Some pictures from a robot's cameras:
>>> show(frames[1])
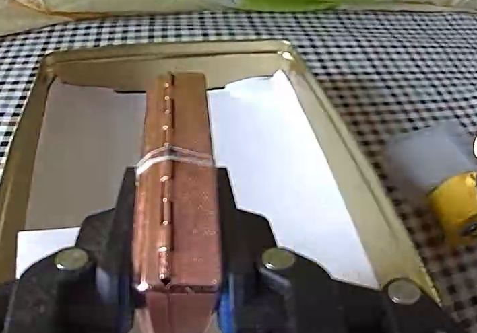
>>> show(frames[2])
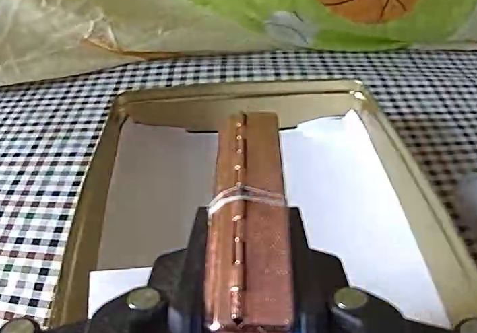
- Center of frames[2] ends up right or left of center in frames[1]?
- left
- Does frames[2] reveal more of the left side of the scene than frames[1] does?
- yes
